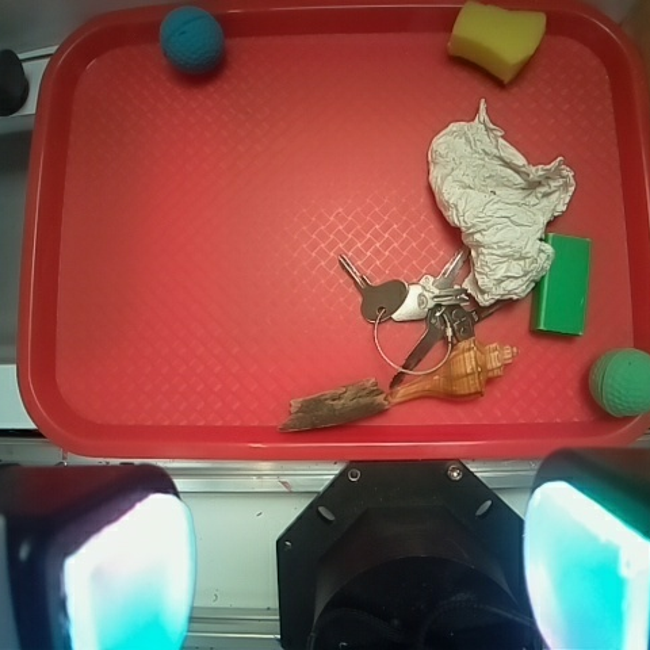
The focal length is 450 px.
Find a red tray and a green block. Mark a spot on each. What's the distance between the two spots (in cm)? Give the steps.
Red tray: at (205, 420), depth: about 30.1 cm
Green block: at (562, 283), depth: about 29.0 cm
Offset in the image plane: about 25.5 cm
Depth offset = 30.1 - 29.0 = 1.1 cm
Distance = sqrt(offset in the image plane^2 + depth offset^2) = sqrt(25.5^2 + 1.1^2) = 25.5 cm
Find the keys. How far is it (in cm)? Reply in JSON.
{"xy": [397, 301], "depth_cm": 30.1}
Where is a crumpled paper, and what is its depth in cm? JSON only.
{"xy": [500, 217], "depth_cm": 28.6}
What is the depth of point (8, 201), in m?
0.328
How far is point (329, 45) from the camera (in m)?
0.320
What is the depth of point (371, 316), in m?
0.302
